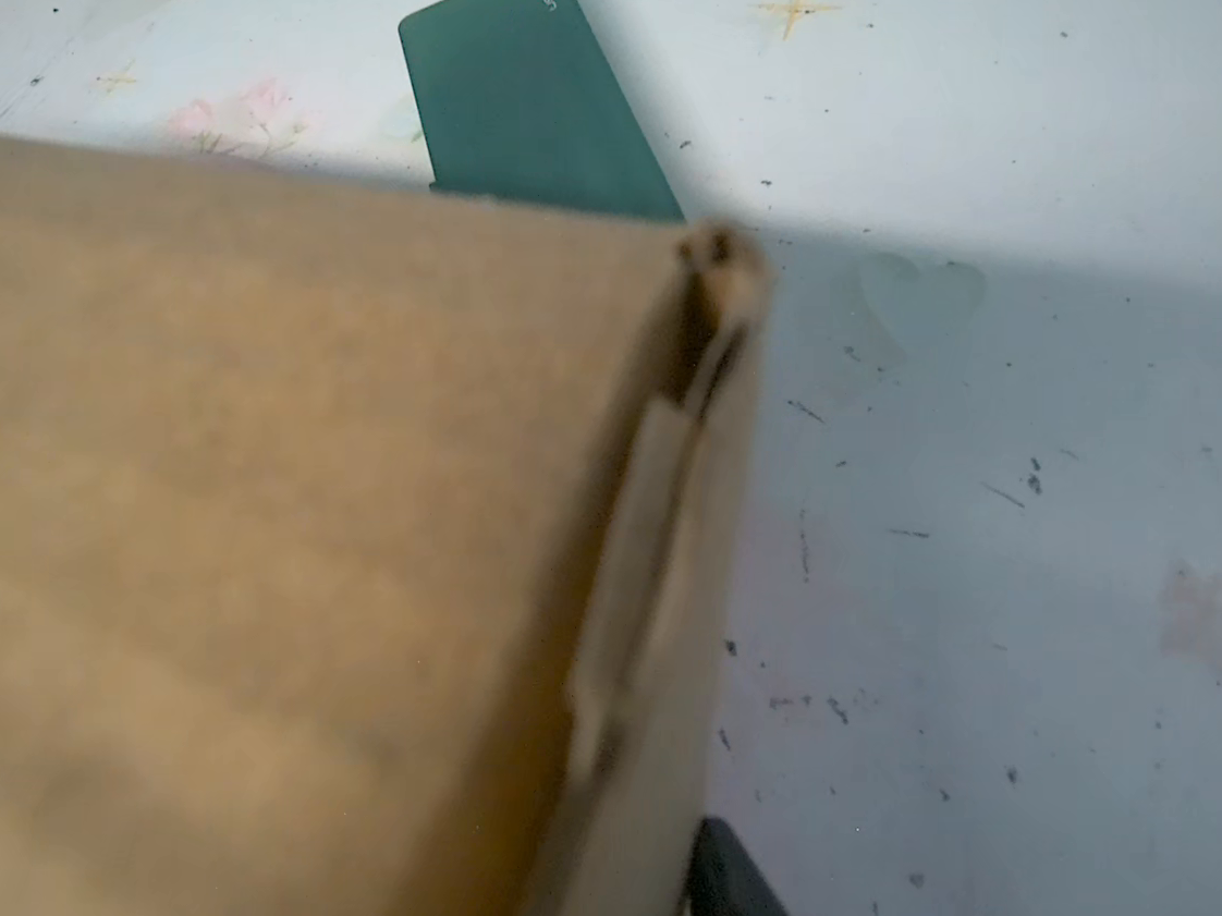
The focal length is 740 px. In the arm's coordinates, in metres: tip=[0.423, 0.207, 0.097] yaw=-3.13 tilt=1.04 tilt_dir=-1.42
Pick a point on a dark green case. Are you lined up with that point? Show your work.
Dark green case: pixel (530, 127)
Where the gripper would land if it went straight down: (619, 891)
Error right in the image ~ -0.011 m
Error up in the image ~ 0.210 m
Image right, in the arm's axes = (cos(yaw), sin(yaw)) = (cos(-3.13), sin(-3.13)) = (-1.000, -0.012)
Image up, in the arm's axes = (-sin(yaw), cos(yaw)) = (0.012, -1.000)
Move = error right * image right + error up * image up = -0.011 * (-1.000, -0.012) + 0.210 * (0.012, -1.000) = (0.014, -0.210) m
Target = tip + move = (0.423, 0.207) + (0.014, -0.210) = (0.437, -0.003) m
Distance to move = sqrt(0.014**2 + (-0.210)**2) = 0.210 m
Lined up (within 0.02 m)? 0.210 >= 0.02, so no
